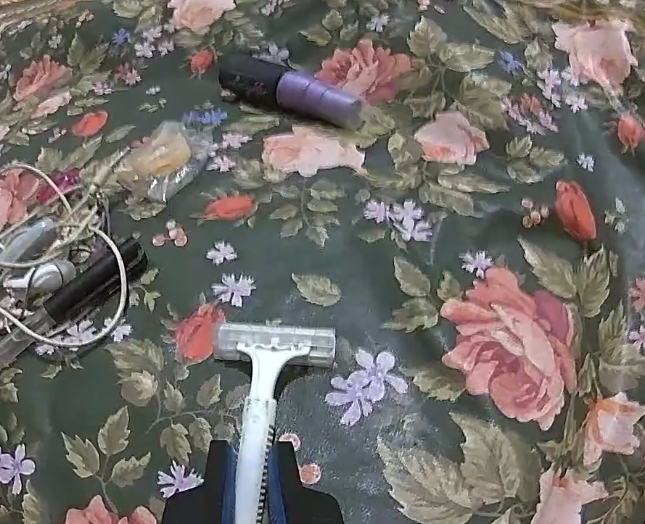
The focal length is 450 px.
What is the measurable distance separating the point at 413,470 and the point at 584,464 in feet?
0.27

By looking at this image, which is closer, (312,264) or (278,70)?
(312,264)

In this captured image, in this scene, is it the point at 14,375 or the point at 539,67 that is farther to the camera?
the point at 539,67

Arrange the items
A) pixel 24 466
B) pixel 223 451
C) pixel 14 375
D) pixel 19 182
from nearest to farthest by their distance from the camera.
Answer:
pixel 223 451 < pixel 24 466 < pixel 14 375 < pixel 19 182

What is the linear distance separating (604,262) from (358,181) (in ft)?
0.38

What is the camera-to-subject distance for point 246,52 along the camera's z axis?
26.0 cm

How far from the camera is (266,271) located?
167 mm

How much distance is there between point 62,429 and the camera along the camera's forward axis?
0.425ft

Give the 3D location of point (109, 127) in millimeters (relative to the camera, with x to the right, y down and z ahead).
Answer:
(-123, -87, 240)

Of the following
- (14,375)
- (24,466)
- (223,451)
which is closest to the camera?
(223,451)

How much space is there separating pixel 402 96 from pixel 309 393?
0.527ft

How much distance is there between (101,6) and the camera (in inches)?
11.71

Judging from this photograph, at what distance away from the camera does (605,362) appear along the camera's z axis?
159 millimetres

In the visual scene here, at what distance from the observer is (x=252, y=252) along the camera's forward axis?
0.566 feet

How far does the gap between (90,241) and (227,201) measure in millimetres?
65

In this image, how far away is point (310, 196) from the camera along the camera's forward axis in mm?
189

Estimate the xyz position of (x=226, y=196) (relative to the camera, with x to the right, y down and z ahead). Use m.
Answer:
(-0.041, -0.030, 0.193)

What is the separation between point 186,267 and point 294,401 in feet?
0.23

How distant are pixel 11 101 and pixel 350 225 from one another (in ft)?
1.07

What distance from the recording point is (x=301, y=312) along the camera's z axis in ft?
0.51

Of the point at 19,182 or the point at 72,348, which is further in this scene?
the point at 19,182

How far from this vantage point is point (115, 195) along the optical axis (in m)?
0.20

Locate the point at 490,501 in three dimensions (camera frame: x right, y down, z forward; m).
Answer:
(0.053, 0.067, 0.112)
